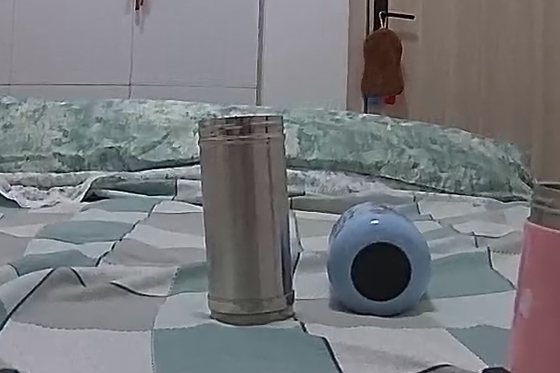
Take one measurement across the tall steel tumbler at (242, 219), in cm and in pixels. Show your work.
Physical size ≈ 5.9 cm
Edges: (203, 222), (288, 217)
Size in pixels = √((288 - 203)² + (222 - 217)²) = 85 px
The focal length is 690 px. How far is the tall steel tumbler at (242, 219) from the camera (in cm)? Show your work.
Depth = focal length × physical size / size in pixels = 690 × 5.9 / 85 = 47.9 cm
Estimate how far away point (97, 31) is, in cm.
216.7
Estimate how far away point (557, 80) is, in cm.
225.4
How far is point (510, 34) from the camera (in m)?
2.228
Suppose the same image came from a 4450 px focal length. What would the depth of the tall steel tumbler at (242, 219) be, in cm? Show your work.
Depth = focal length × physical size / size in pixels = 4450 × 5.9 / 85 = 308.9 cm
